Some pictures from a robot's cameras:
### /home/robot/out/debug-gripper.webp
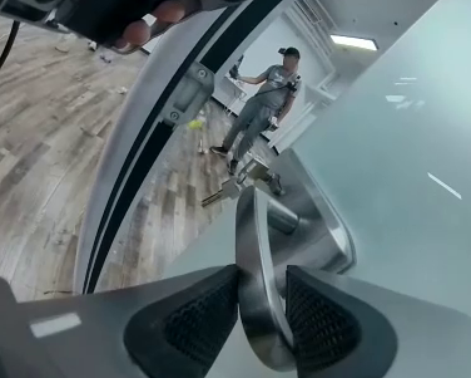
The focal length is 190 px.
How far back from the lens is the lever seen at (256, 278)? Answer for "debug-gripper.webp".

Approximately 3.9 inches

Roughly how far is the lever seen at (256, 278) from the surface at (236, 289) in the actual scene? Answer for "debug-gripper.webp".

Approximately 0.5 inches

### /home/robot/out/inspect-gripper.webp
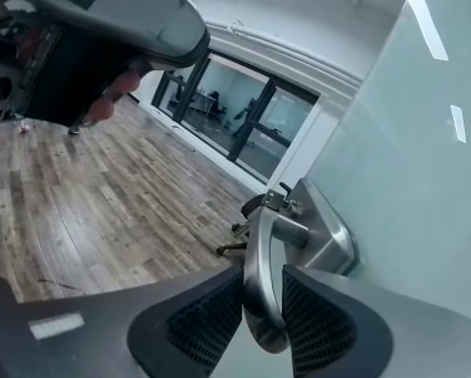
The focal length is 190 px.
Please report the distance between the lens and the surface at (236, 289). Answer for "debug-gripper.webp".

Approximately 4.0 inches

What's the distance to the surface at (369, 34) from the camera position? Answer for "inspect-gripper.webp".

Approximately 63.7 inches

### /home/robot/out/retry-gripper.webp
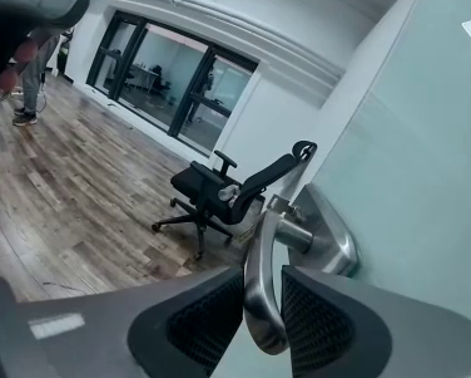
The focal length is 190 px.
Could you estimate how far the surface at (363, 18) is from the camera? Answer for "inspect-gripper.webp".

Approximately 62.2 inches

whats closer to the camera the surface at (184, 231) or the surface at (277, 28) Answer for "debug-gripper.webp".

The surface at (184, 231)

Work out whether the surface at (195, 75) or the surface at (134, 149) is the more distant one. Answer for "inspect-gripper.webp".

The surface at (195, 75)

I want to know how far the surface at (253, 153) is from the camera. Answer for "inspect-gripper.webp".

Approximately 122.4 inches

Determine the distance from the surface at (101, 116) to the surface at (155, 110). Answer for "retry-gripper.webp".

Approximately 35.5 inches

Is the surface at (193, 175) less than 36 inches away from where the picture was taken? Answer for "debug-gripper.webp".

No

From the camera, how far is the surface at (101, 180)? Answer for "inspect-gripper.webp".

Approximately 59.7 inches

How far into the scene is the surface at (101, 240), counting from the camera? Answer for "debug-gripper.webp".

Approximately 16.1 inches

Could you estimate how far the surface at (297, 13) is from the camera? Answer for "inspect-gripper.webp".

Approximately 77.5 inches

